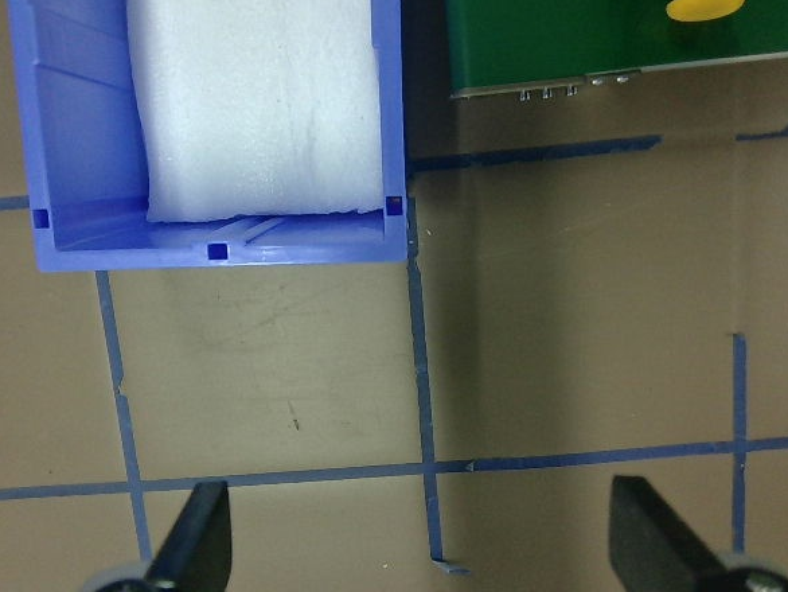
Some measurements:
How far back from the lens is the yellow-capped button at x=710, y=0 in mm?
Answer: The z-distance from the camera to the yellow-capped button at x=710, y=0 is 346 mm.
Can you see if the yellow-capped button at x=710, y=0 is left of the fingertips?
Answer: Nope.
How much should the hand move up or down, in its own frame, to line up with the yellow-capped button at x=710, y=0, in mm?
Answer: The up/down move of the end effector in its own frame that lines it up with the yellow-capped button at x=710, y=0 is 186 mm up.
